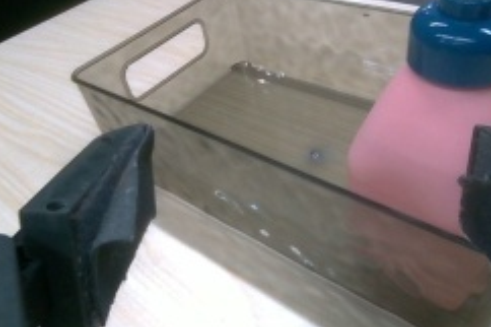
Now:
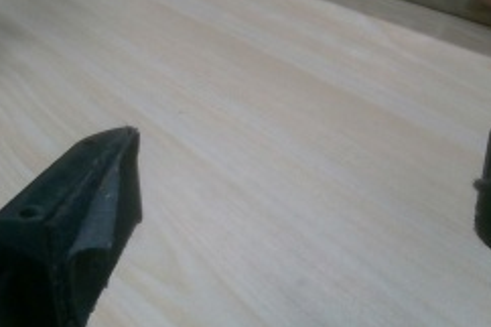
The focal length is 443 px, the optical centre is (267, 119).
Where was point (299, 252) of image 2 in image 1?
out of view
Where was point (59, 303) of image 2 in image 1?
on the gripper
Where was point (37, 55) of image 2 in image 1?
out of view
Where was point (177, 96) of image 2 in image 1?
out of view
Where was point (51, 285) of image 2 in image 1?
on the gripper
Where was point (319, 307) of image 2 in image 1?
out of view
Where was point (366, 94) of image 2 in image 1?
out of view
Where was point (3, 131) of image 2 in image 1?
out of view
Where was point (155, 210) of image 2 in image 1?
out of view
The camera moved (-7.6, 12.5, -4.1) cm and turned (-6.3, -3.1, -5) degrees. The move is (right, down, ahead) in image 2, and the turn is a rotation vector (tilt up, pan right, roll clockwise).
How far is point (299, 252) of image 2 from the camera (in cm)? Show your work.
Match in image 1: out of view, so can't triangulate
Depth ~ 17.6 cm
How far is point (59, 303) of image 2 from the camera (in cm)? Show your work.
Match in image 1: it moves with the camera, so can't triangulate
Depth ~ 6.6 cm
